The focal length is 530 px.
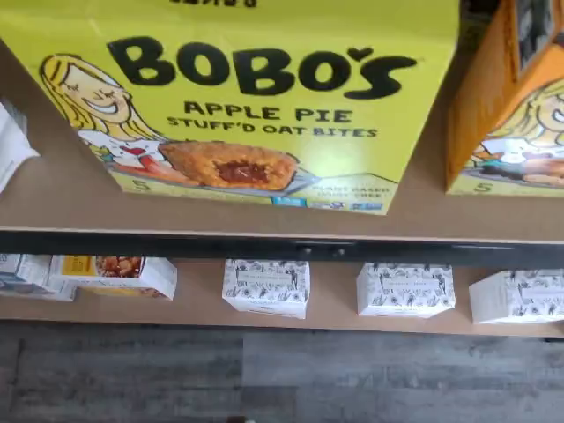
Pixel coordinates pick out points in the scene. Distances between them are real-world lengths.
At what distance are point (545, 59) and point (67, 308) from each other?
3.057 ft

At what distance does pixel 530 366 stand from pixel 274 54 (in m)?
0.945

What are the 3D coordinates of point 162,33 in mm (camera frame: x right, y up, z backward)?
(-41, 60, -171)

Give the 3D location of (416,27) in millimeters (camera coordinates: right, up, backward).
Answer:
(38, 59, -162)

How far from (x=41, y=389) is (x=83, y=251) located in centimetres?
75.8

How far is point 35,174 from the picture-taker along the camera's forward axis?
0.318m

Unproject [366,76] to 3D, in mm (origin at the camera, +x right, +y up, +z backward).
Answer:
(26, 49, -180)

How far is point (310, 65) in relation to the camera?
177 mm

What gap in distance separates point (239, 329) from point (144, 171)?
75.5 centimetres

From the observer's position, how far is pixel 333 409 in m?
0.947

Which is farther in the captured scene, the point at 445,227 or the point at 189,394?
the point at 189,394

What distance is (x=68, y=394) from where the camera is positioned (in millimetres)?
976

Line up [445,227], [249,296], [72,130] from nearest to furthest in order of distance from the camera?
[445,227]
[72,130]
[249,296]

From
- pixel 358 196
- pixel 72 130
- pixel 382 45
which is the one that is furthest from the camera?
pixel 72 130

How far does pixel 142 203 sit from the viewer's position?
31.0cm

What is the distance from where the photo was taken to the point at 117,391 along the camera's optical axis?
3.191 feet

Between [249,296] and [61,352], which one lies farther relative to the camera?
[61,352]

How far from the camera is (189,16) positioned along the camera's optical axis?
167 millimetres

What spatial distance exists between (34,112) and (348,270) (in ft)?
2.237

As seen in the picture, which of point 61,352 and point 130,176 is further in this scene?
point 61,352

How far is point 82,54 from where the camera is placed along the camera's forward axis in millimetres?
185

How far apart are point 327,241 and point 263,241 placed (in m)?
0.039

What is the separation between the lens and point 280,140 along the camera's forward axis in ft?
0.740
